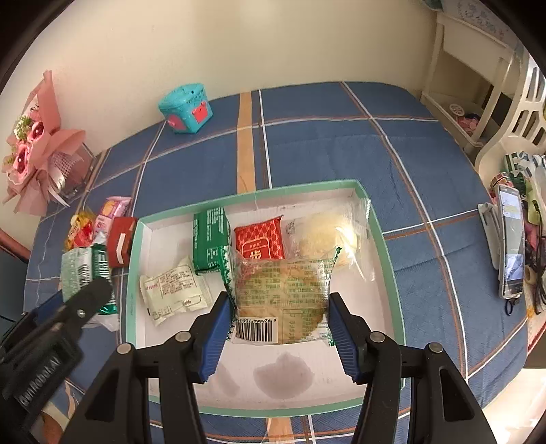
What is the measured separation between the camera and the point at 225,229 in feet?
0.732

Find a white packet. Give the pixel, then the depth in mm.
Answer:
(169, 290), 208 mm

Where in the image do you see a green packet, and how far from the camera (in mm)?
(209, 237), 219 mm

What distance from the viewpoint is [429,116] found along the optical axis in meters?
0.313

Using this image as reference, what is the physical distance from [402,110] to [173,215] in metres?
0.471

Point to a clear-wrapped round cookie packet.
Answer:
(283, 293)

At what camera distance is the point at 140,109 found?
0.362 metres

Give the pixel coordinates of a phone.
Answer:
[510, 239]

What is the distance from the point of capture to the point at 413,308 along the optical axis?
0.187 meters

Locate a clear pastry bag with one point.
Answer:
(327, 232)

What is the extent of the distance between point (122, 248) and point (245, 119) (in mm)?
302

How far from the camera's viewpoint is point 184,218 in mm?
256

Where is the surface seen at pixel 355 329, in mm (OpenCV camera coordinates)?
(33, 37, 79)

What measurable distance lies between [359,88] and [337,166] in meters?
0.282

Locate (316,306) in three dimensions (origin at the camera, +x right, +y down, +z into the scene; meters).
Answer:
(0.021, 0.035, 0.107)

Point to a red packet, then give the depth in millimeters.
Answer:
[260,239], 217 millimeters

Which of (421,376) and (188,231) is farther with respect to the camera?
(188,231)

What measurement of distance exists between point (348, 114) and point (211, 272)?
0.351 metres

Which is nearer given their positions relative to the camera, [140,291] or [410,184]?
[140,291]

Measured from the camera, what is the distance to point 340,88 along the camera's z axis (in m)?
0.366

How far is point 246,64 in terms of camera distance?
0.333 m

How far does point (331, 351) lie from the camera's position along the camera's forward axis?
182 mm
